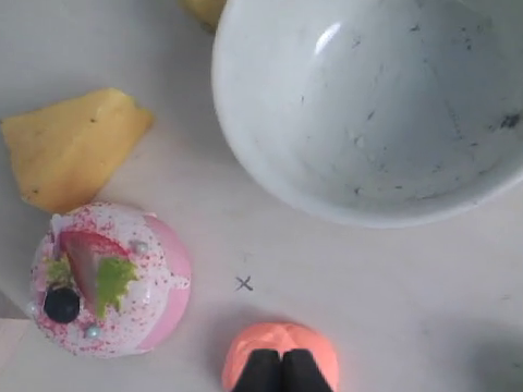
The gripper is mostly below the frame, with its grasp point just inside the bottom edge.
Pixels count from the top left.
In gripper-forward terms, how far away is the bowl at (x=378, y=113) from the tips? Roughly 12.5 cm.
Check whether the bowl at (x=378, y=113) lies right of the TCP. yes
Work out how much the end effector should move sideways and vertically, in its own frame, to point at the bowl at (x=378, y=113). Right 4.2 cm and up 4.5 cm.
